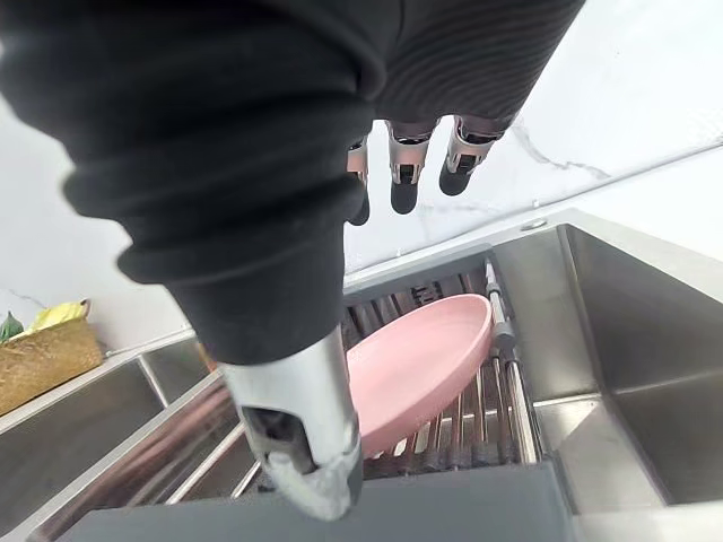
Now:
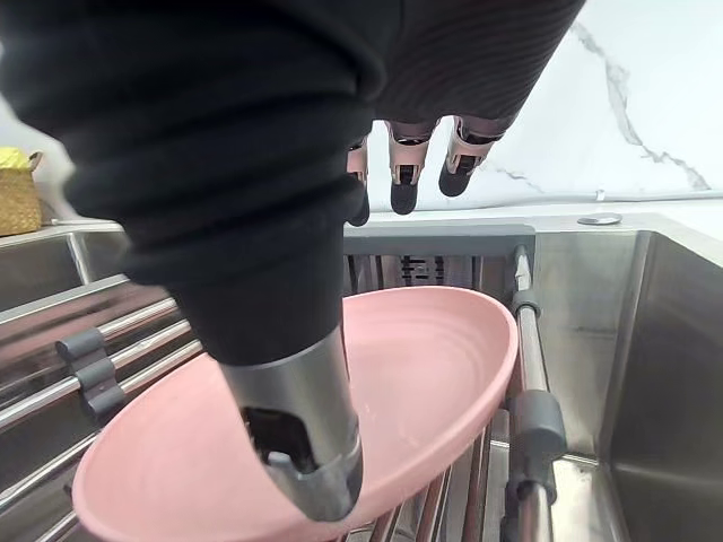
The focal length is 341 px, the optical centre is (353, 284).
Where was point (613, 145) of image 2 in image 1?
[530, 167]
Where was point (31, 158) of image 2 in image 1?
[82, 305]
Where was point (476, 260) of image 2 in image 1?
[462, 276]
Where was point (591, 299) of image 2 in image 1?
[546, 279]
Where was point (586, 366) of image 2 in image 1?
[563, 325]
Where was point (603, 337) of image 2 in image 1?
[565, 301]
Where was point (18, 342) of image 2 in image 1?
[199, 411]
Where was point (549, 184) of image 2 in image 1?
[496, 206]
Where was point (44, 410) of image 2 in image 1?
[232, 444]
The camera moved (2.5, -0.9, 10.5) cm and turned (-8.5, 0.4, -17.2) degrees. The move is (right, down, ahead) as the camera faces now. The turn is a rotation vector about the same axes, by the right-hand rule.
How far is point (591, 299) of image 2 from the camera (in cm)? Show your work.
Match in image 1: (546, 279)
Lens distortion: small
With the camera's turn undone = (546, 279) rotated by (8.5, -0.4, 17.2) degrees = (543, 286)
Parallax in x = 543 - 591 = -48 px
Pixels from centre = 543 - 353 = 190 px
Depth = (focal length · move right - pixels from centre · move ahead) / parallax = (341 · 2.5 - 190 · 10.5) / (-48) = (852.5 - 1995) / (-48) = -1142.5 / (-48) = 23.8 cm
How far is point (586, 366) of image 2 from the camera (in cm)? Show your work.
Match in image 1: (563, 325)
Lens distortion: small
With the camera's turn undone = (563, 325) rotated by (8.5, -0.4, 17.2) degrees = (542, 333)
Parallax in x = 542 - 586 = -44 px
Pixels from centre = 542 - 353 = 189 px
Depth = (focal length · move right - pixels from centre · move ahead) / parallax = (341 · 2.5 - 189 · 10.5) / (-44) = (852.5 - 1984.5) / (-44) = -1132 / (-44) = 25.7 cm
